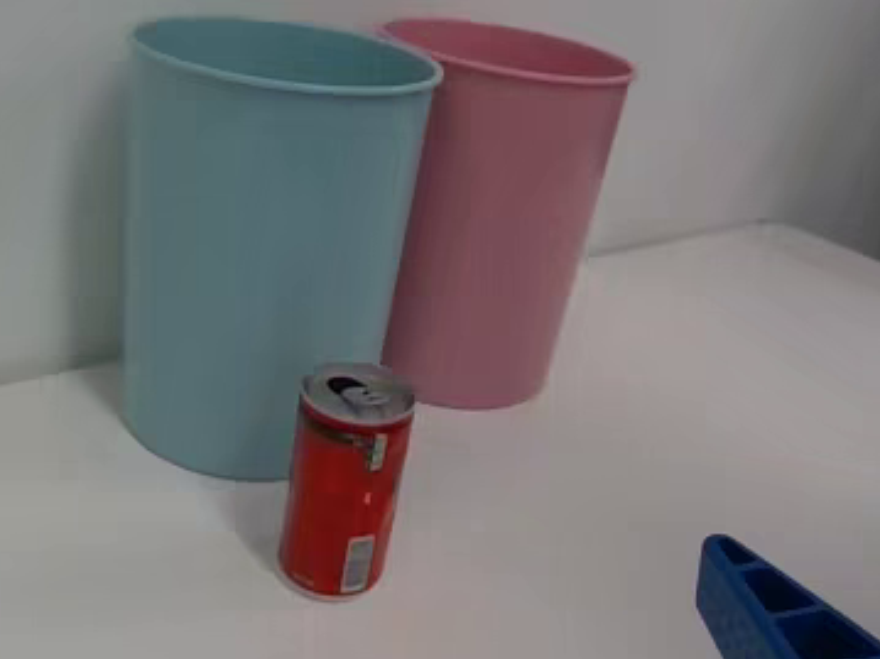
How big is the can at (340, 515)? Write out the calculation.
Actual span ~ 10.5 cm
Edges: (329, 599), (362, 366)
Span in the image = sqrt((362 - 329)**2 + (599 - 366)**2) = 235 px
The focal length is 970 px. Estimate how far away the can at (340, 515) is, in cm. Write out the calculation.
Depth = focal length * actual span / span in the image = 970 * 10.5 / 235 = 43.3 cm
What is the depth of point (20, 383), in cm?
57.1
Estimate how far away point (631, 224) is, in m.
0.910
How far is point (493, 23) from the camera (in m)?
0.688
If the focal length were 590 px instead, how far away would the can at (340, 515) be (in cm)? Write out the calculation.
Depth = focal length * actual span / span in the image = 590 * 10.5 / 235 = 26.4 cm
